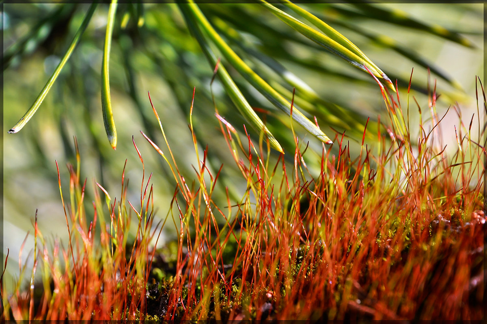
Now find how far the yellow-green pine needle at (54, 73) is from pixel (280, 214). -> roughly 4.0 centimeters
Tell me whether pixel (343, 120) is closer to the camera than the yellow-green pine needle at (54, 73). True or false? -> false
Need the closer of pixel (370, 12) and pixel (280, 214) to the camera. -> pixel (280, 214)
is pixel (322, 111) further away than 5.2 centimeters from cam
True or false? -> true
